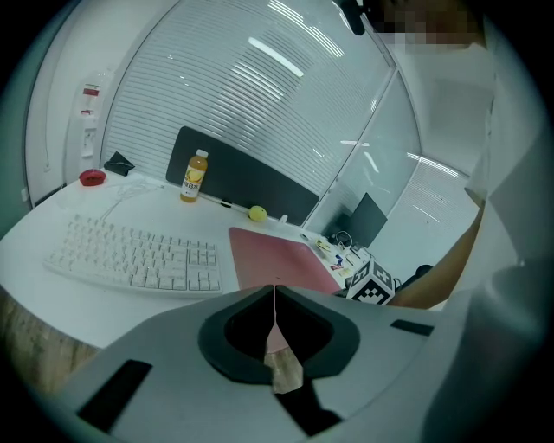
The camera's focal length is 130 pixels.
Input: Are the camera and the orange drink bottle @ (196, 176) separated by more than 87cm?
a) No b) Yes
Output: a
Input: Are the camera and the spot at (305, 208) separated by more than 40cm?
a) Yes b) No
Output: a
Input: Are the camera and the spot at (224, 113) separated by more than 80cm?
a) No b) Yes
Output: a
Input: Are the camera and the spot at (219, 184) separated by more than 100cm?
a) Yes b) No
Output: b
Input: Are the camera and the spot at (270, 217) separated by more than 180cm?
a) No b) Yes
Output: a
